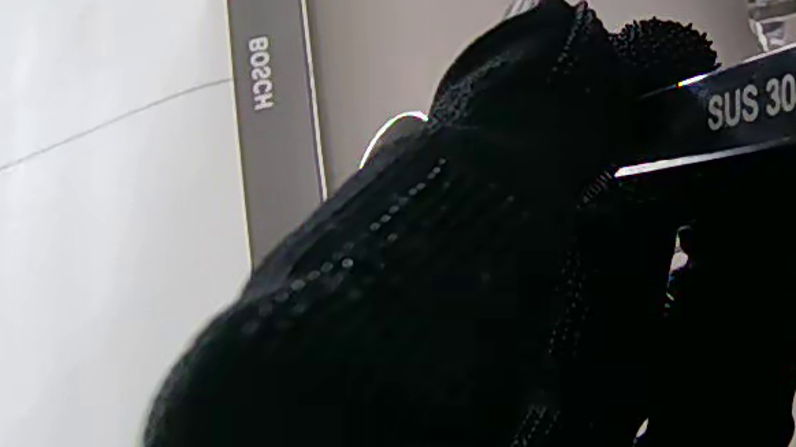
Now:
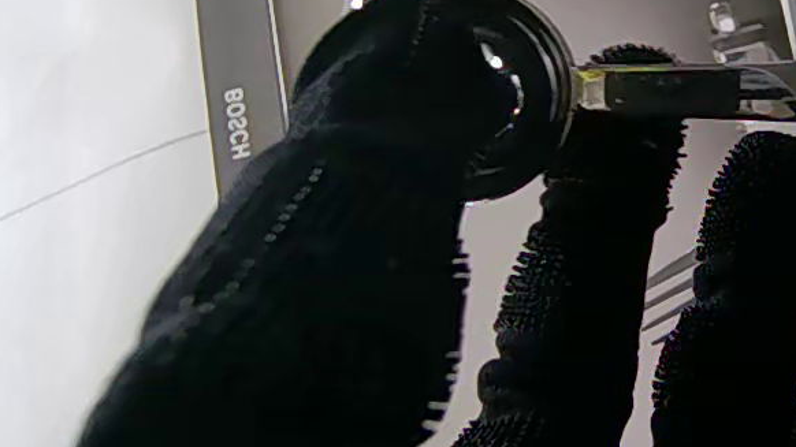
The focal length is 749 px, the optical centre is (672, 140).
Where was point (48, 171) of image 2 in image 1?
[71, 113]
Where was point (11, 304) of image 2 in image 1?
[32, 244]
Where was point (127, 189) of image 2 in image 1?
[150, 134]
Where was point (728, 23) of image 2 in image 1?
out of view
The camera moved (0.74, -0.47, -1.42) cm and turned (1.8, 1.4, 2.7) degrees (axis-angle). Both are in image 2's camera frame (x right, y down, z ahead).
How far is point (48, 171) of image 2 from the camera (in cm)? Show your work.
In image 1: (71, 113)
Lens distortion: small
With the camera's turn undone = (71, 113) rotated by (-1.8, -1.4, -2.7) degrees = (40, 166)
Shift in x = 40 - 48 = -8 px, too small to triangulate
Depth by eye: about 51.5 cm
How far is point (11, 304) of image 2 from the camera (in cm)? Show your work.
In image 1: (32, 244)
Lens distortion: too large to triangulate
Depth by eye: about 49.4 cm
